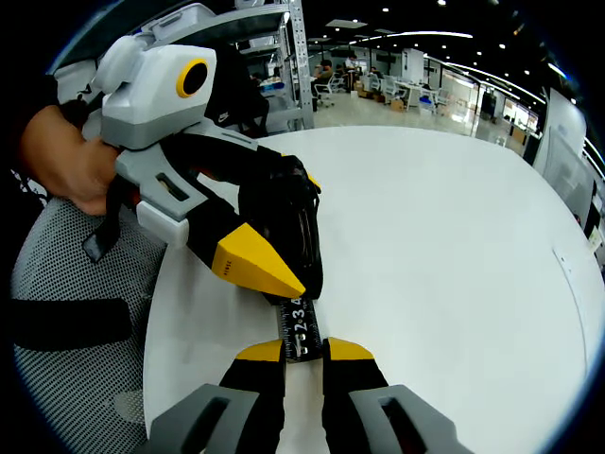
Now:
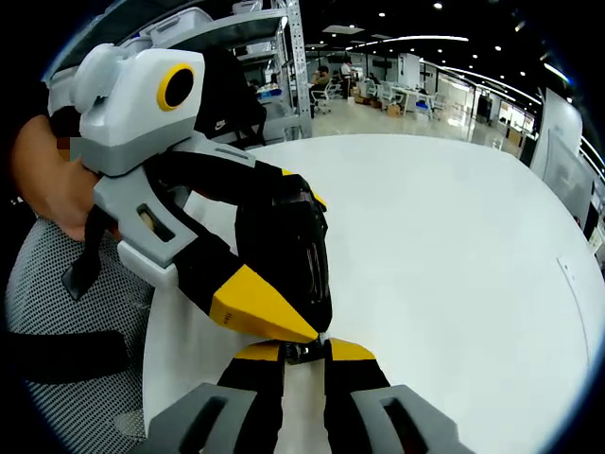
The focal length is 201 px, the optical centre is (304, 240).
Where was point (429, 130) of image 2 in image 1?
[432, 124]
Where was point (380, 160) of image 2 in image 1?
[378, 150]
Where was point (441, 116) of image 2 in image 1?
[445, 112]
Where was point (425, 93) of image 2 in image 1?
[429, 88]
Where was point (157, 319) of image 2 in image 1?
[161, 294]
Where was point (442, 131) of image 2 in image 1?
[446, 127]
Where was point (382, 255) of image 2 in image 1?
[376, 235]
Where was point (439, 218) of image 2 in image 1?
[433, 204]
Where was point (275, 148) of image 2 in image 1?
[277, 137]
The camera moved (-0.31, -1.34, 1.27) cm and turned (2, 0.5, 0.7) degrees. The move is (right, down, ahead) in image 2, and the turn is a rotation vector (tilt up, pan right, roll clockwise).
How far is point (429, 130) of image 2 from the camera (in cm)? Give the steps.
In image 1: (432, 124)
Lens distortion: too large to triangulate
Depth ≈ 264.0 cm
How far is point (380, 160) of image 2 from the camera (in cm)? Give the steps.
In image 1: (378, 150)
Lens distortion: too large to triangulate
Depth ≈ 31.1 cm
